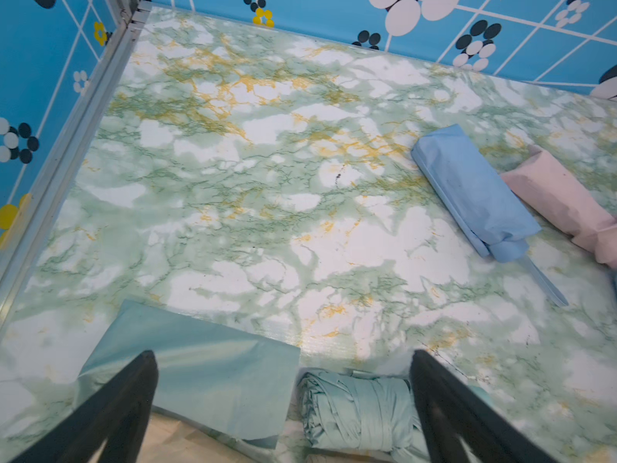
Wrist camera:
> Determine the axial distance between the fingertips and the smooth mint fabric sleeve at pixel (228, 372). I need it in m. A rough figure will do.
0.08 m.
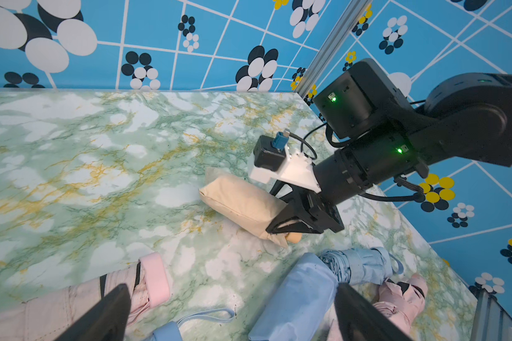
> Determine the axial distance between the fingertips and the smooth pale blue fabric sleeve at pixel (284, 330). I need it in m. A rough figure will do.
0.08 m.
